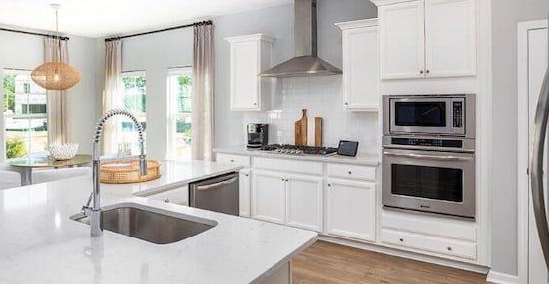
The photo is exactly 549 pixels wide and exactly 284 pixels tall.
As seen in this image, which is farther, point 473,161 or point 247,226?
point 473,161

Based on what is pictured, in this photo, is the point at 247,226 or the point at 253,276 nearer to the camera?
the point at 253,276

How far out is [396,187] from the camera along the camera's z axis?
11.7 feet

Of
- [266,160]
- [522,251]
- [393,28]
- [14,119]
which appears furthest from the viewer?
[14,119]

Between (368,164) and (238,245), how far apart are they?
2441 millimetres

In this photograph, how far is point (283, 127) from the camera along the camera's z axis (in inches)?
192

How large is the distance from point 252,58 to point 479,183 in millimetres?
2739

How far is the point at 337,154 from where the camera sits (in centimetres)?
410

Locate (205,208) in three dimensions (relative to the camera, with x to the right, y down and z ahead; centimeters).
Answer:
(-48, 47, 286)

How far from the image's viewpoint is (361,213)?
148 inches

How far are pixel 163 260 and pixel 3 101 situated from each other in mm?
5724

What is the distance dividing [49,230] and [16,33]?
541cm

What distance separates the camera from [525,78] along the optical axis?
9.59ft

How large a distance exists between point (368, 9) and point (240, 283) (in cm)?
369

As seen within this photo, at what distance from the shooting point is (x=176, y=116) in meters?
6.01

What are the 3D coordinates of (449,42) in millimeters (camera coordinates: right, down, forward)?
(1411, -807, 3269)

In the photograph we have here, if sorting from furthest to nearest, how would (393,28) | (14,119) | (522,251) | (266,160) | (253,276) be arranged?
1. (14,119)
2. (266,160)
3. (393,28)
4. (522,251)
5. (253,276)

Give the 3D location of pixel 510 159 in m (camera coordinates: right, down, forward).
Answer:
(1.77, 0.13, 3.02)

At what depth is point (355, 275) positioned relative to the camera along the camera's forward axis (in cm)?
326

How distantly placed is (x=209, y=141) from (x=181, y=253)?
4.07 metres

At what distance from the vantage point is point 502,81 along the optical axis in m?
3.03

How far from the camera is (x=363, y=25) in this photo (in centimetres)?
390

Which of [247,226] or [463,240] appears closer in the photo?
[247,226]
